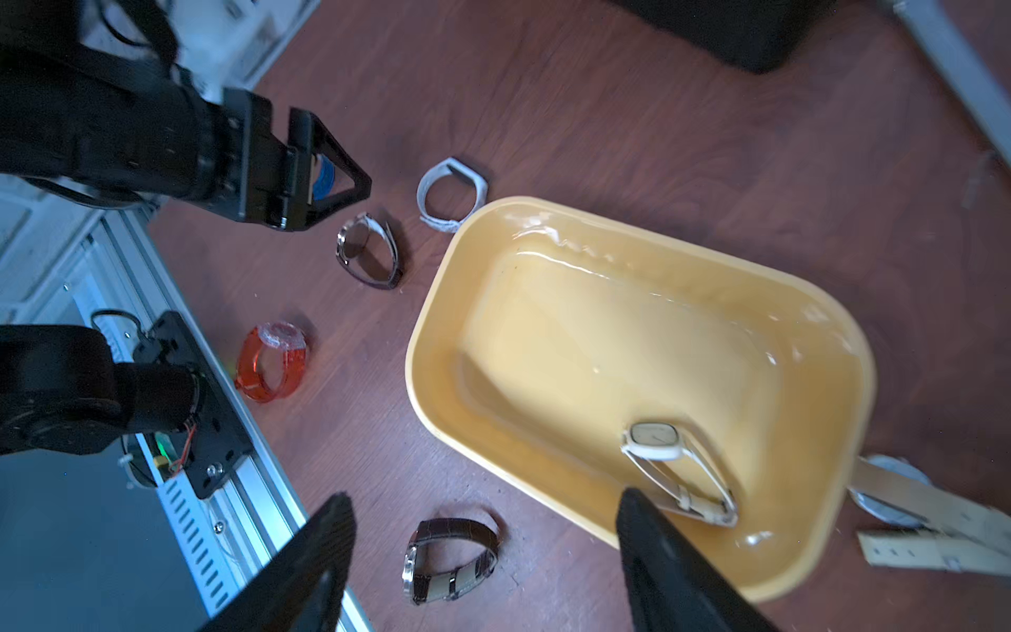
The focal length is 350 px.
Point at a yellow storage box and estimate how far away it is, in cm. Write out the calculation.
Location: (809, 306)
Opposite edges: (583, 528), (698, 246)
Size in the image = √((698 − 583)² + (528 − 246)²) = 305 px
True size ≈ 16.9 cm
Depth = focal length × true size / size in the image = 350 × 16.9 / 305 = 19.4 cm
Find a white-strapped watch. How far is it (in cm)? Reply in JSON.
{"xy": [654, 438], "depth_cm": 24.3}
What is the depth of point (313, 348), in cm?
34.7
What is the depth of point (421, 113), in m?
0.36
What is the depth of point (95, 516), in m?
0.39
